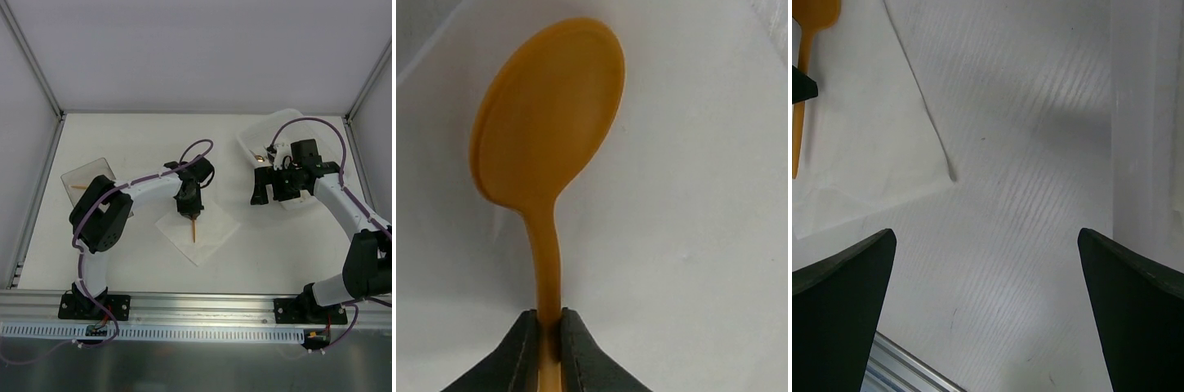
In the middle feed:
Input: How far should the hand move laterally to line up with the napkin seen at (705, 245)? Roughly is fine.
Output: 5 centimeters to the right
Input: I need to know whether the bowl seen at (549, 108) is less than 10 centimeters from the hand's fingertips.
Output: yep
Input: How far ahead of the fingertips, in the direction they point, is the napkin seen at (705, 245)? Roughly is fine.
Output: roughly 2 centimeters
